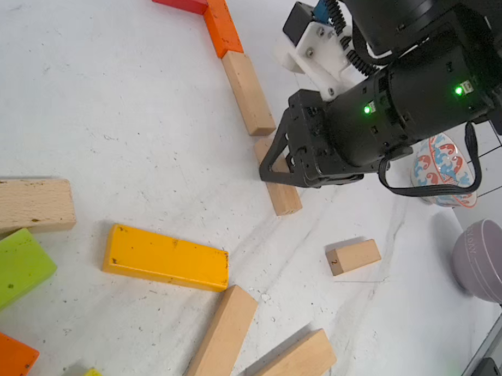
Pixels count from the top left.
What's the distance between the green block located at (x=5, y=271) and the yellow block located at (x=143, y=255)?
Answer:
7.9 cm
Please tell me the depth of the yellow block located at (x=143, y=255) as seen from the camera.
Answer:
25.2 cm
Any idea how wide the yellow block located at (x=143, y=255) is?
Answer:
3.0 cm
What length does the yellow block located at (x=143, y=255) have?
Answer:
9.1 cm
